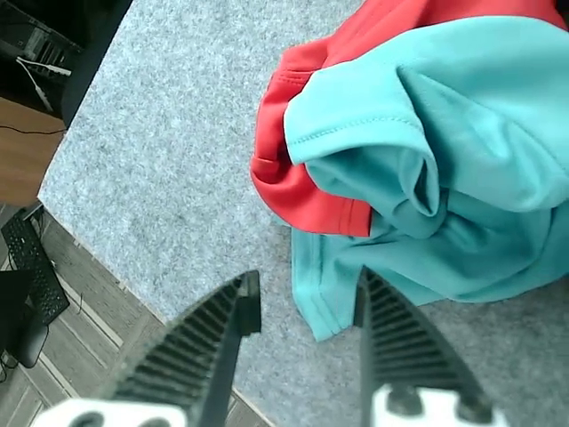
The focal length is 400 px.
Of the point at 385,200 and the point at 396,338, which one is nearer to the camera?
the point at 396,338

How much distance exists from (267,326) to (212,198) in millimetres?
106

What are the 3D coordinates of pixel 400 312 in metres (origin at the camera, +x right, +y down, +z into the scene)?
(0.033, 0.027, 0.111)

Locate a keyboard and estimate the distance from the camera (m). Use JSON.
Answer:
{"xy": [30, 267], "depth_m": 1.339}

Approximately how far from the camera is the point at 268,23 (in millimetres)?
310

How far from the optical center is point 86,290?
4.200 feet

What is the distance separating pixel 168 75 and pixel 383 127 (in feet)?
0.820

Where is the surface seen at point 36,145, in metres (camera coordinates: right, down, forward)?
(-0.896, -0.251, 1.460)

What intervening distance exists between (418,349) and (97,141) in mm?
350

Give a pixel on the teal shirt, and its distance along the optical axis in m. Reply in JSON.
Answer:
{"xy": [444, 133], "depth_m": 0.165}

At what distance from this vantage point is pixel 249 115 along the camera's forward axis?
30.9 centimetres

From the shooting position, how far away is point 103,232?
1.161ft

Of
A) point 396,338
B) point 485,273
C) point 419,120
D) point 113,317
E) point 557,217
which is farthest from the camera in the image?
point 113,317

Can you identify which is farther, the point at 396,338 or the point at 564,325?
the point at 564,325

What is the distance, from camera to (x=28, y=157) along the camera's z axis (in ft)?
4.706

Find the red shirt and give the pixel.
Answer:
[302, 179]

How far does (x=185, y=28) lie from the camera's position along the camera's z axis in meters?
0.340

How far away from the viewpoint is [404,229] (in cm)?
21.5

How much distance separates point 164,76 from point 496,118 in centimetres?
26.9

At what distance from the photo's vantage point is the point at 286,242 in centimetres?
28.8
